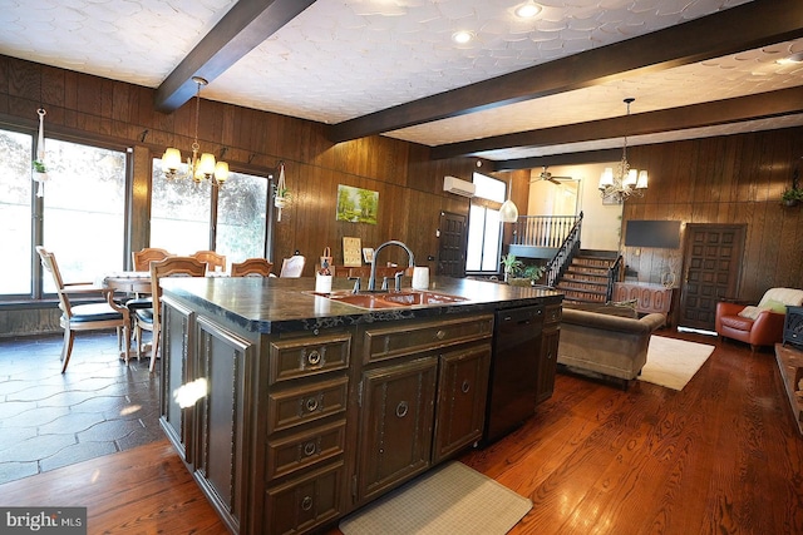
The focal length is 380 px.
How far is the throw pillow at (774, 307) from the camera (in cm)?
579.7
